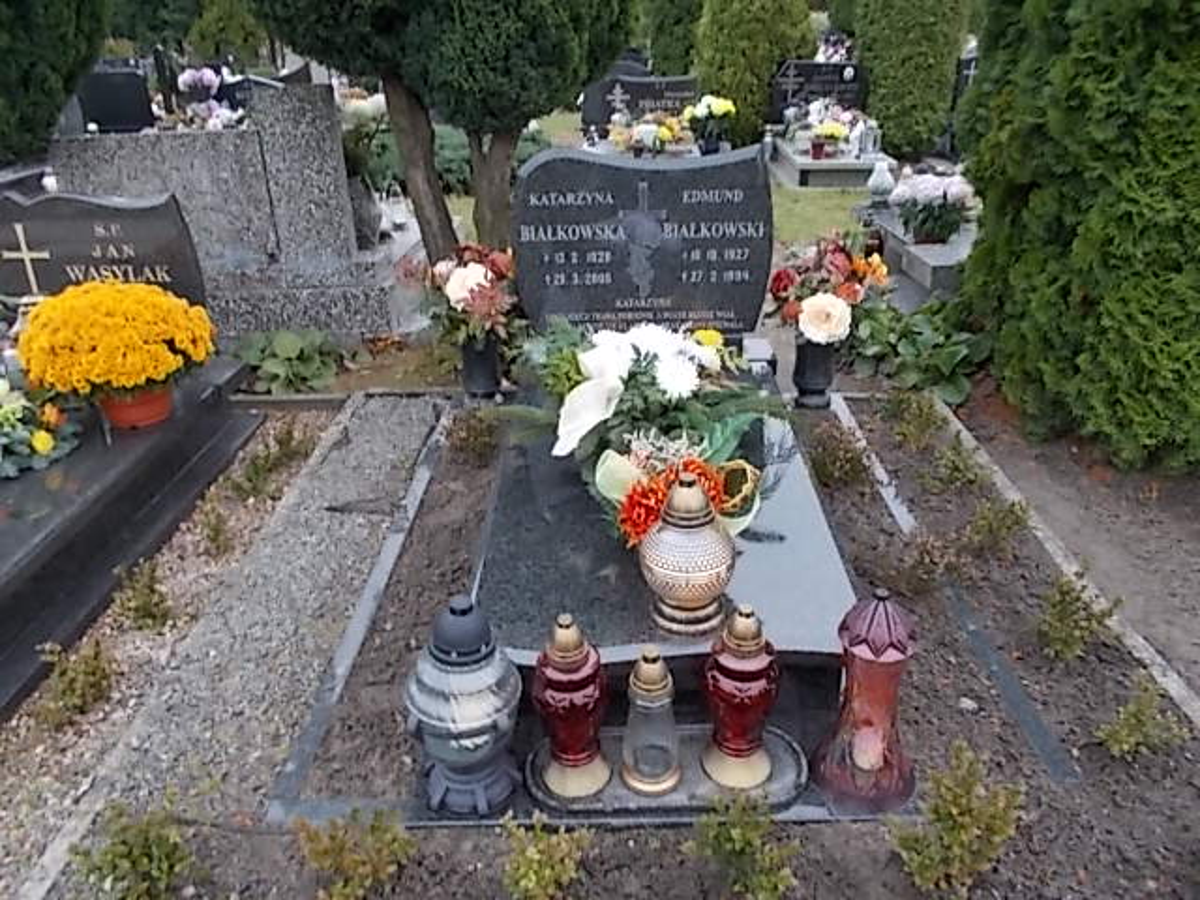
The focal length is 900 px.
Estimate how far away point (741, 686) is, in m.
1.427
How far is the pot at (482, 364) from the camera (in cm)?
317.1
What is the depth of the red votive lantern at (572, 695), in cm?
147.3
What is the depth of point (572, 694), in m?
1.413
